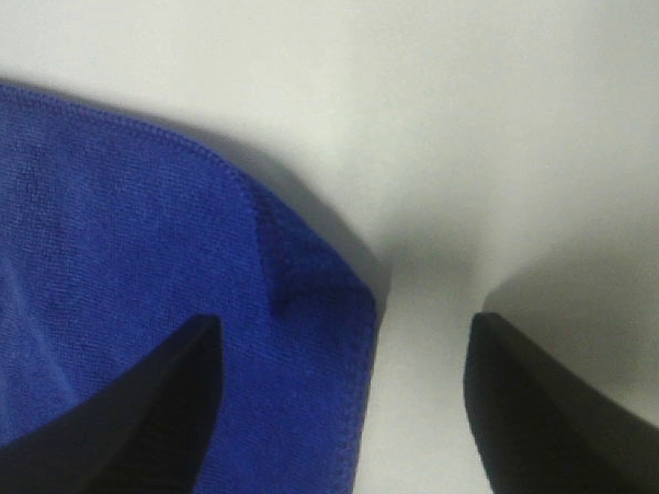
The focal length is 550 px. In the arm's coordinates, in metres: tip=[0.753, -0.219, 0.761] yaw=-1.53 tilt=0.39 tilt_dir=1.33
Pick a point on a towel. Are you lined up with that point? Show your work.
Towel: pixel (114, 275)
Spot straight below the gripper: (370, 319)
Gap right in the picture: about -0.081 m
Gap up in the picture: about -0.001 m
Picture right, in the arm's axes = (cos(yaw), sin(yaw)) = (cos(-1.53), sin(-1.53)) = (0.041, -0.999)
Picture up, in the arm's axes = (-sin(yaw), cos(yaw)) = (0.999, 0.041)
Move = gap right * picture right + gap up * picture up = -0.081 * (0.041, -0.999) + (-0.001) * (0.999, 0.041) = (-0.004, 0.081) m
Target = tip + move = (0.753, -0.219) + (-0.004, 0.081) = (0.749, -0.138) m
Length of the move = sqrt((-0.004)^2 + 0.081^2) = 0.081 m
Lined up (within 0.02 m)? 0.081 >= 0.02, so no
